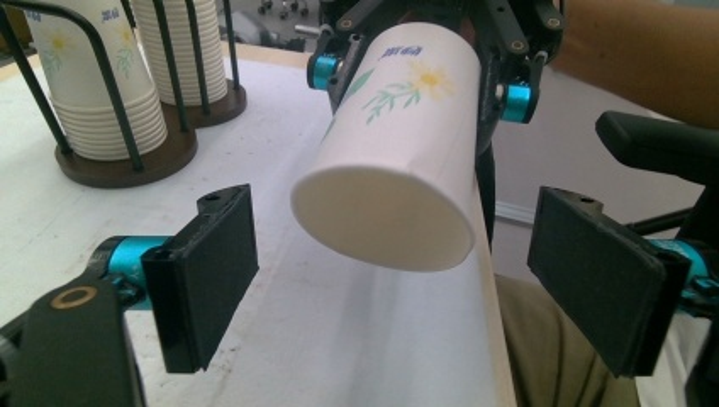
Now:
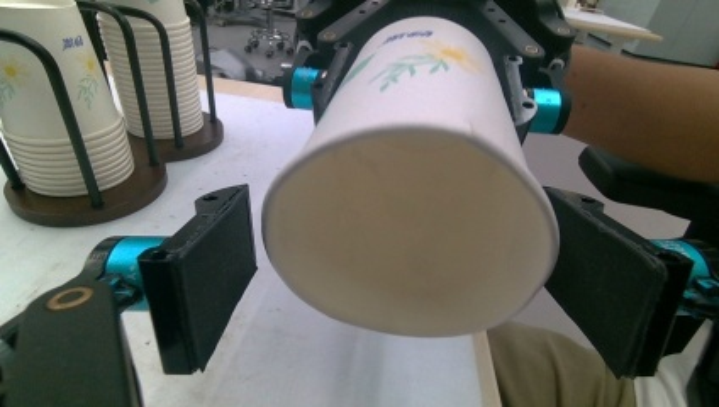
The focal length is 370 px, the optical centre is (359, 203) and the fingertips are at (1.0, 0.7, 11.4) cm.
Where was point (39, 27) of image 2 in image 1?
[82, 1]
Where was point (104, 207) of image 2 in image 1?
[144, 170]
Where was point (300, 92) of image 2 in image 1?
[320, 76]
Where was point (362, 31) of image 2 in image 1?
[375, 19]
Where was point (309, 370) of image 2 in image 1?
[334, 314]
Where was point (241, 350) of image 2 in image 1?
[275, 297]
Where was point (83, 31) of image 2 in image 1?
[118, 2]
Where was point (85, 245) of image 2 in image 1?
[131, 205]
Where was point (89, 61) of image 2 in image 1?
[124, 32]
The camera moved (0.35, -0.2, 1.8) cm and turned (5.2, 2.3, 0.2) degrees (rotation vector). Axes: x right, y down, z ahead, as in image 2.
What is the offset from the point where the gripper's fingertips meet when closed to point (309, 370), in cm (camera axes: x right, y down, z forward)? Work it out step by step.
In image 1: (334, 314)
Lens distortion: small
With the camera's turn undone = (334, 314) rotated by (-5.2, -2.3, -0.2) degrees = (318, 352)
Parallax in y = 352 - 370 = -18 px
Pixels from centre = 352 - 203 = 149 px
Depth = (focal length * move down - pixels from centre * move ahead) / parallax = (370 * (-0.2) - 149 * 1.8) / (-18) = (-74 - 268.2) / (-18) = -342.2 / (-18) = 19.0 cm
Right of the camera = (x - centre x) * depth / focal length = (309 - 359) * 19.0 / 370 = -2.6 cm
Down from the camera = (y - centre y) * depth / focal length = (370 - 203) * 19.0 / 370 = 8.6 cm
From the fingertips = (right, down, depth) - fingertips = (-2.6, 8.6, 19.0) - (1.0, 0.7, 11.4) = (-3.6, 7.9, 7.6) cm
Between the fingers? no
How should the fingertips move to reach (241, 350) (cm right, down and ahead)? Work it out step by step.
In image 1: (275, 297)
Lens distortion: small
With the camera's turn undone = (275, 297) rotated by (-5.2, -2.3, -0.2) degrees = (257, 335)
Parallax in x = 257 - 241 = 16 px
Pixels from centre = 257 - 359 = -102 px
Depth = (focal length * move right - pixels from centre * move ahead) / parallax = (370 * 0.35 - (-102) * 1.8) / 16 = (129.5 - (-183.6)) / 16 = 313.1 / 16 = 19.6 cm
Right of the camera = (x - centre x) * depth / focal length = (241 - 359) * 19.6 / 370 = -6.3 cm
Down from the camera = (y - centre y) * depth / focal length = (350 - 203) * 19.6 / 370 = 7.8 cm
From the fingertips = (right, down, depth) - fingertips = (-6.3, 7.8, 19.6) - (1.0, 0.7, 11.4) = (-7.3, 7.1, 8.2) cm
Between the fingers? no
